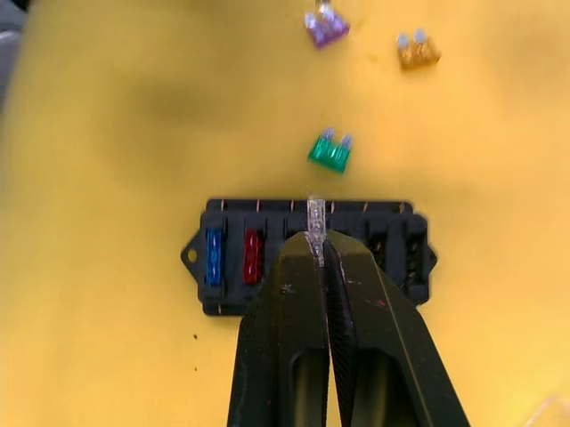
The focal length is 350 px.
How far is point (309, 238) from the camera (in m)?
0.093
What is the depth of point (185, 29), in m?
0.168
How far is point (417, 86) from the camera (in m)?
0.175
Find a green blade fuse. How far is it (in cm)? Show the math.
Location: (329, 153)
Edge pixels: (315, 142), (349, 156)
Size in the image = sqrt((349 - 315)^2 + (156 - 142)^2) = 37 px
Physical size ≈ 1.7 cm
Distance from the camera = focal length * physical size / size in the image = 350 * 1.7 / 37 = 16.1 cm
